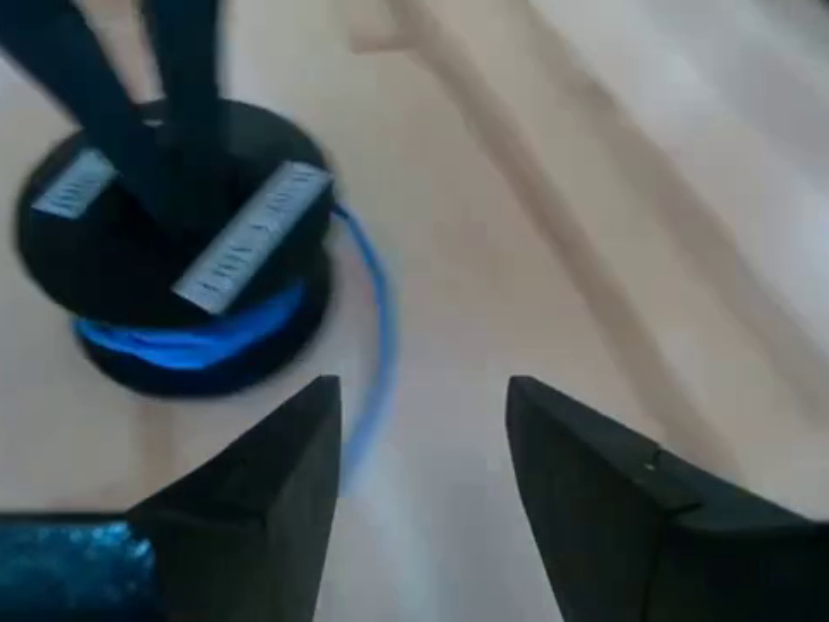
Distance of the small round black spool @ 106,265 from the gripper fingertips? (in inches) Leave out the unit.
2.9
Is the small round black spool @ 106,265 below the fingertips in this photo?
no
